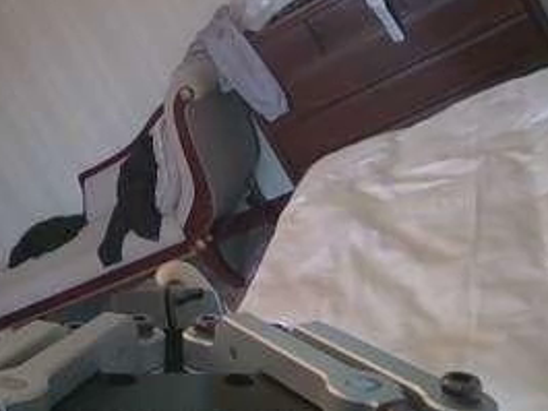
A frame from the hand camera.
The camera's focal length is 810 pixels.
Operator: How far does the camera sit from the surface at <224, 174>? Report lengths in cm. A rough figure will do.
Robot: 350 centimeters
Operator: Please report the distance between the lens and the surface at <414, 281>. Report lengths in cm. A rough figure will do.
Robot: 113 centimeters
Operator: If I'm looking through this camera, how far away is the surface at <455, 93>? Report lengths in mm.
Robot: 3206 millimeters
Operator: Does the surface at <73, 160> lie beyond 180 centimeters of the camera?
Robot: yes
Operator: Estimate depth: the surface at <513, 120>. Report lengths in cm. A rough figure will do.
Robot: 153 centimeters
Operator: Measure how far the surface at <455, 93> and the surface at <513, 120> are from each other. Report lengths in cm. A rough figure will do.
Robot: 172 centimeters
